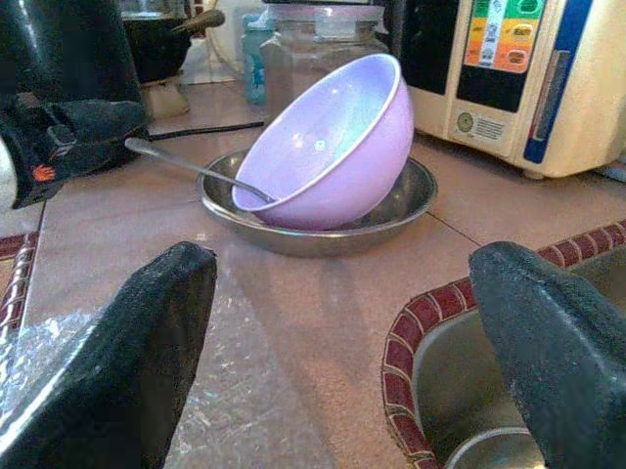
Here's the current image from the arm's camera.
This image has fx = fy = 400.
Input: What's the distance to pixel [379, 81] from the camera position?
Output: Close to 28.1 centimeters.
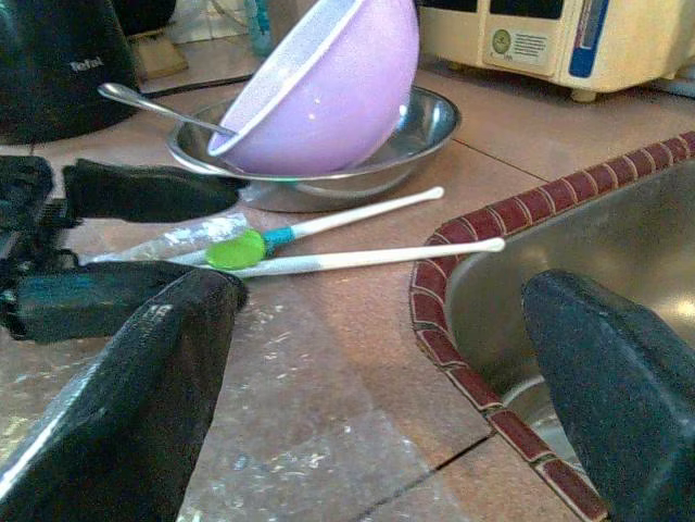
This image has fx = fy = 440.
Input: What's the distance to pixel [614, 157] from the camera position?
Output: Close to 28.1 centimeters.
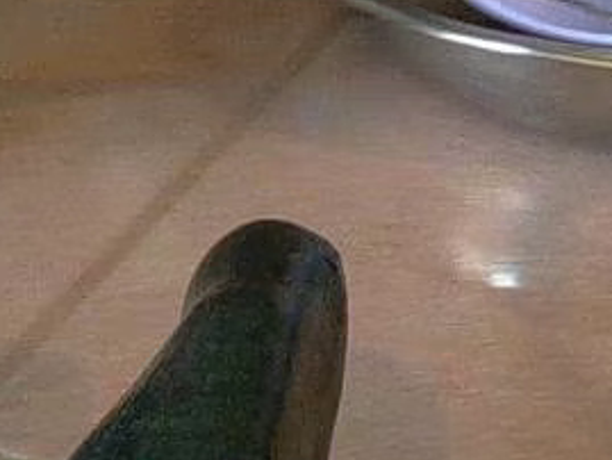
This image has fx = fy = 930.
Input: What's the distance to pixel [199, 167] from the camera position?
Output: Close to 20.3 centimeters.
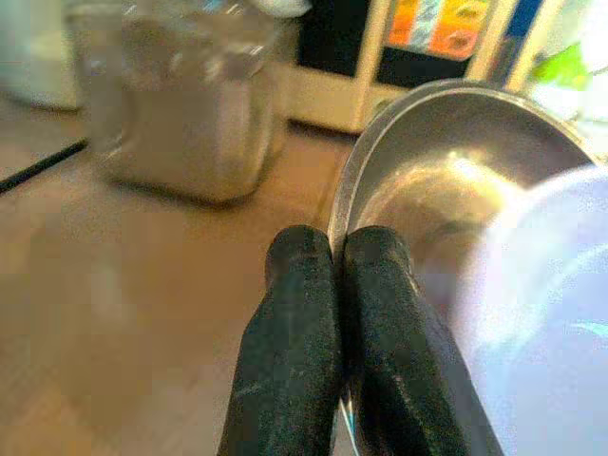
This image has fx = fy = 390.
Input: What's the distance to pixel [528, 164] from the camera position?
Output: Close to 17.3 centimeters.
